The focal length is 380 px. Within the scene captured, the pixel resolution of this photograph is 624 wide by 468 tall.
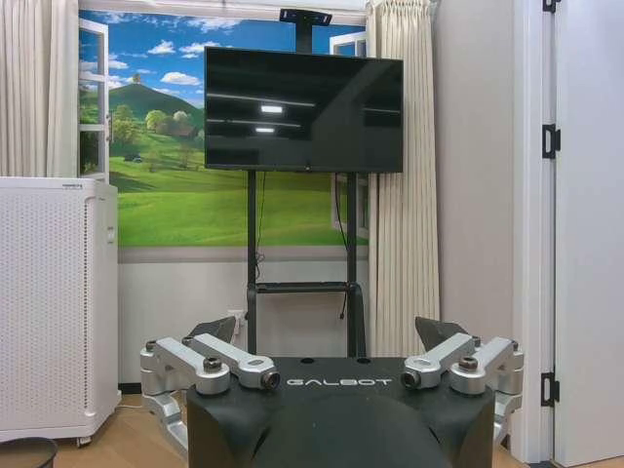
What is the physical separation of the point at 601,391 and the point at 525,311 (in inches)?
16.69

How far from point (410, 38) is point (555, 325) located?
1.538 metres

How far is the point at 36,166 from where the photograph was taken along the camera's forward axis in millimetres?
1769

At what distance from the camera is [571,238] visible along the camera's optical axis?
1389 mm

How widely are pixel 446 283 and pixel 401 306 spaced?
10.31 inches

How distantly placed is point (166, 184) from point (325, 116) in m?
0.893

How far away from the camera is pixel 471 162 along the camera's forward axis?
1.745m

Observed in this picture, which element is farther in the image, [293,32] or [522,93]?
[293,32]

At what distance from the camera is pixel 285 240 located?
2064mm

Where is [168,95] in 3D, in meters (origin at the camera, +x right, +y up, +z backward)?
(-0.728, 0.746, -1.984)

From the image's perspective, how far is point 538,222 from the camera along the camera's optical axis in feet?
4.569

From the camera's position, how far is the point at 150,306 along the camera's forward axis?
78.43 inches

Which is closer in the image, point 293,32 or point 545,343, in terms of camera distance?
point 545,343

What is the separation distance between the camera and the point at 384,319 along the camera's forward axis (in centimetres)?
197.9

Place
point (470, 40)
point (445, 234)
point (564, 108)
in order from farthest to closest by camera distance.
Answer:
point (445, 234)
point (470, 40)
point (564, 108)

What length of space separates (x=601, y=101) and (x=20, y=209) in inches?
86.90

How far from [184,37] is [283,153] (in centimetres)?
86.4

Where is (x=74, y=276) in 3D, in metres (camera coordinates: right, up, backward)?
(-0.893, -0.150, -1.452)

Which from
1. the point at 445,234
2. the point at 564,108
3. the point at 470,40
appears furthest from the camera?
the point at 445,234

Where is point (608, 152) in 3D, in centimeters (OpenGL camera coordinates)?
(112.5, 31.7, -140.8)

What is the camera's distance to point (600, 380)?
1409mm

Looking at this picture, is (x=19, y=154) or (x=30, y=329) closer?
(x=30, y=329)

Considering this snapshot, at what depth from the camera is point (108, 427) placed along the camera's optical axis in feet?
5.411
